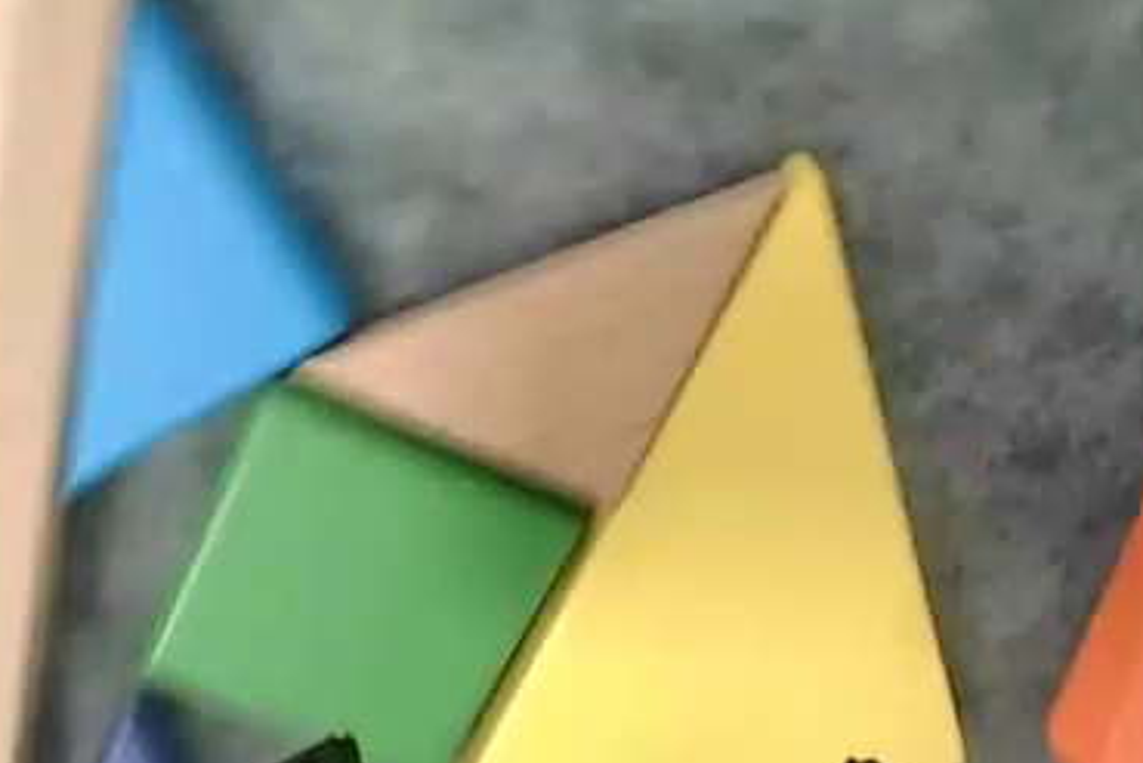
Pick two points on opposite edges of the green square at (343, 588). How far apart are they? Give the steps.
Actual size ≈ 3.4 cm
Edges: (209, 531), (510, 659)
Size in the image = √((510 - 209)² + (659 - 531)²) = 327 px
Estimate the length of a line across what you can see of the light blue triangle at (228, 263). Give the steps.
Actual size ≈ 2.3 cm
Edges: (94, 245), (342, 279)
Size in the image = √((342 - 94)² + (279 - 245)²) = 250 px
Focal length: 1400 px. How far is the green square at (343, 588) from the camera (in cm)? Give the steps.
Depth = focal length · actual size / size in the image = 1400 · 3.4 / 327 = 14.6 cm
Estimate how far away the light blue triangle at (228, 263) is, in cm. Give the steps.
Depth = focal length · actual size / size in the image = 1400 · 2.3 / 250 = 12.9 cm
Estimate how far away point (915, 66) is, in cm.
12.9
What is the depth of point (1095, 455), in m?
0.143
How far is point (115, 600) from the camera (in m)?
0.154
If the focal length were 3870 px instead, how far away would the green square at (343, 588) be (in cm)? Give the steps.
Depth = focal length · actual size / size in the image = 3870 · 3.4 / 327 = 40.2 cm
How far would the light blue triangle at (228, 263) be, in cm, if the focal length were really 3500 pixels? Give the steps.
Depth = focal length · actual size / size in the image = 3500 · 2.3 / 250 = 32.2 cm
